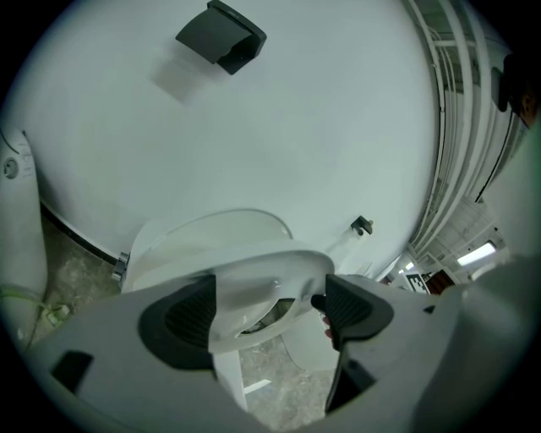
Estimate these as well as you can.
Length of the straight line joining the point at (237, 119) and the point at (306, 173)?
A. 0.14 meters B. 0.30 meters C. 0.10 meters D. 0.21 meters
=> B
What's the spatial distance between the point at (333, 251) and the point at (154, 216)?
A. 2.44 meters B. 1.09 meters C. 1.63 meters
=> B
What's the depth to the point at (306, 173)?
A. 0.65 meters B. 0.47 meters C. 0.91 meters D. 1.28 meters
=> B
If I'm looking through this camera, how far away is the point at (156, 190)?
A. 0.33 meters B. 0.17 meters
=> A
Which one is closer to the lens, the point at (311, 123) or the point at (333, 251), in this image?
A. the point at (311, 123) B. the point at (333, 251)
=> A
